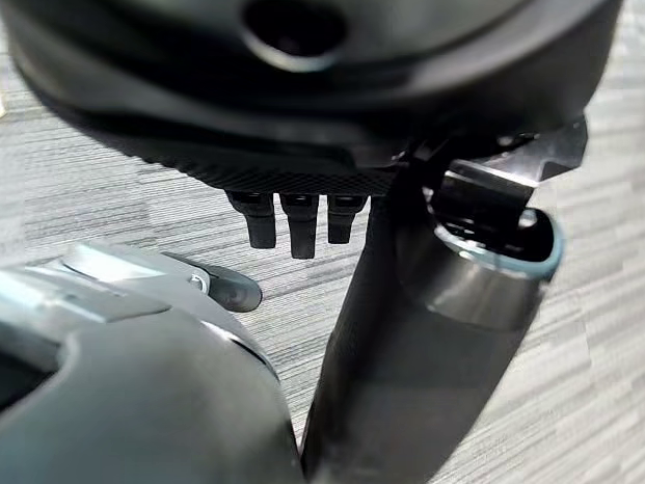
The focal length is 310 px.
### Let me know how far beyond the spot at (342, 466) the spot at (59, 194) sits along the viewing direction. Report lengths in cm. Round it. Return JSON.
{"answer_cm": 41}

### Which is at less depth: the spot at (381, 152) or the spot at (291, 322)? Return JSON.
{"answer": "spot at (381, 152)"}

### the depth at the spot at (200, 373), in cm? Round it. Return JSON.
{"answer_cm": 12}

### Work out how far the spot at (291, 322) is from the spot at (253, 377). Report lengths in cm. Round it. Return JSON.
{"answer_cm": 45}

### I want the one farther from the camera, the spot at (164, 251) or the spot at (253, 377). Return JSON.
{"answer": "spot at (164, 251)"}

